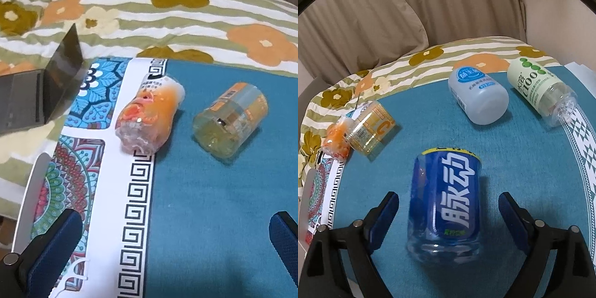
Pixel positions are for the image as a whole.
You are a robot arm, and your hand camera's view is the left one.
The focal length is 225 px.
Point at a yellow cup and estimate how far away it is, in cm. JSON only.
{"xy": [230, 125], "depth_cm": 21.9}
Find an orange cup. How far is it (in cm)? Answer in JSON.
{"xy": [151, 118], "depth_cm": 22.1}
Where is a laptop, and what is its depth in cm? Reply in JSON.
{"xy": [36, 96], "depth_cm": 56.4}
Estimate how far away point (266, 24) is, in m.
0.788
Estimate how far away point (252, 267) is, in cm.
19.8
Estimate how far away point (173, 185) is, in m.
0.243
